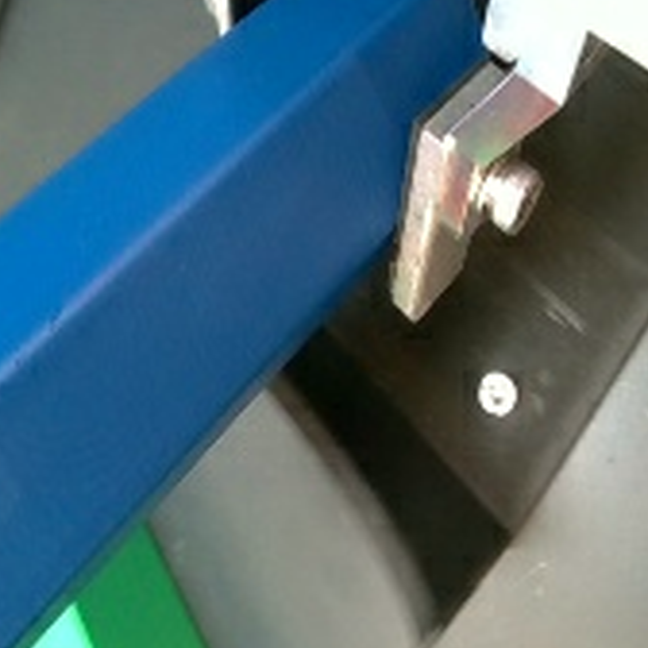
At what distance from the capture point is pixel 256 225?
111mm

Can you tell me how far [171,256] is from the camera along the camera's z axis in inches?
4.02

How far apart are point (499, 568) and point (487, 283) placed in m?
0.068

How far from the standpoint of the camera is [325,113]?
116mm

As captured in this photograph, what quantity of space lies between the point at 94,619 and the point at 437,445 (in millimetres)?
137

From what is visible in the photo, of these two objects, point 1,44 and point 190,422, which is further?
point 1,44

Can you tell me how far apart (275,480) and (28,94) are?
0.214 m

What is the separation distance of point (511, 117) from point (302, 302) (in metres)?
0.047

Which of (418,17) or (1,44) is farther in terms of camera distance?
(1,44)

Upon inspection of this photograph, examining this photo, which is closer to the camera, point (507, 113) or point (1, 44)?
point (507, 113)

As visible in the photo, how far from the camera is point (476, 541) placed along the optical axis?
0.550ft

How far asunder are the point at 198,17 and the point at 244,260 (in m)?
0.181

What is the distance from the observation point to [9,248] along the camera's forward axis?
0.102m

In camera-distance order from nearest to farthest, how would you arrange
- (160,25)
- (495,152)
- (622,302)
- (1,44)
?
(495,152)
(622,302)
(160,25)
(1,44)

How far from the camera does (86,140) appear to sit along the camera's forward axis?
294 mm

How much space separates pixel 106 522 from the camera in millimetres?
104

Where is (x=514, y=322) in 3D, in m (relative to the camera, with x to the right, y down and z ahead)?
(0.058, 0.000, 0.187)

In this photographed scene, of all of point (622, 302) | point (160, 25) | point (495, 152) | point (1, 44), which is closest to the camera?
point (495, 152)

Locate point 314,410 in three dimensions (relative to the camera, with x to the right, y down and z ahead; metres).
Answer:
(-0.003, 0.018, 0.166)

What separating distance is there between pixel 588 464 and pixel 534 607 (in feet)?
0.124

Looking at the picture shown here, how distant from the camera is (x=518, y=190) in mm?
111

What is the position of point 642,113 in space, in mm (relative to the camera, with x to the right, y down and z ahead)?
(88, -44, 169)

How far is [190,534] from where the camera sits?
258 mm
